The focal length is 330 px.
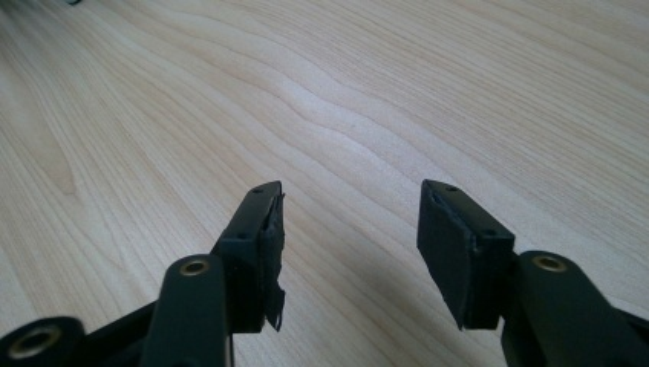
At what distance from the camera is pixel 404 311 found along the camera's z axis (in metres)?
0.127

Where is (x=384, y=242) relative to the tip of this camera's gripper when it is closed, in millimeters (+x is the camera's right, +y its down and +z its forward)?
(17, 16, 26)

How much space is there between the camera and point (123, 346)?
6.1 cm

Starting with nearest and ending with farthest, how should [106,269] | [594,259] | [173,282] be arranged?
[173,282] → [594,259] → [106,269]

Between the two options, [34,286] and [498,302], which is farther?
[34,286]

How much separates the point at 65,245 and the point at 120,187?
0.115 feet

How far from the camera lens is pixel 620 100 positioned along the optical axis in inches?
5.94

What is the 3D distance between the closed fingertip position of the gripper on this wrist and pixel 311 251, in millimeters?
37

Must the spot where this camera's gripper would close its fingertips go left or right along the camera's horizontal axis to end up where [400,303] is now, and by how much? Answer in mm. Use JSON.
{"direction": "right", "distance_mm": 21}

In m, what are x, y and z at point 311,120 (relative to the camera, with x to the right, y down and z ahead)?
(-0.006, -0.032, 0.167)

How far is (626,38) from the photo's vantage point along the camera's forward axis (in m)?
0.163

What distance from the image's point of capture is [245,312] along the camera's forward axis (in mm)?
72

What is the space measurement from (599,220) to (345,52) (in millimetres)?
140

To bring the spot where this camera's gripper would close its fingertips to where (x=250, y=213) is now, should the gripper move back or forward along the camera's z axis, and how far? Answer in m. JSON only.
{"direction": "back", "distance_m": 0.032}

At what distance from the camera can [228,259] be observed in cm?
7.0

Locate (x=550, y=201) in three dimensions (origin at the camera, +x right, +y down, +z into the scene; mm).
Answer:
(94, 7, 137)

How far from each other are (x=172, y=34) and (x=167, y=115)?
62mm

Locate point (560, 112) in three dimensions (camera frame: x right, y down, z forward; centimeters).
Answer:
(11.0, -3.3, 15.2)

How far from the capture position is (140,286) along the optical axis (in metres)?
0.143

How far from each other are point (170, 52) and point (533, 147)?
20.2 cm

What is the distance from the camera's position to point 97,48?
208 mm

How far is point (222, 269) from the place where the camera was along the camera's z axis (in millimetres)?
66

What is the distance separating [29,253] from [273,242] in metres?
0.148

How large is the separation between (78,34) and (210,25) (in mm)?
92

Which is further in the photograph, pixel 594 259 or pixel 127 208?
pixel 127 208

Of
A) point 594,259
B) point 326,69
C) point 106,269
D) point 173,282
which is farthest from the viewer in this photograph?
point 326,69

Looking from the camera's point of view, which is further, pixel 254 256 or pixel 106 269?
pixel 106 269
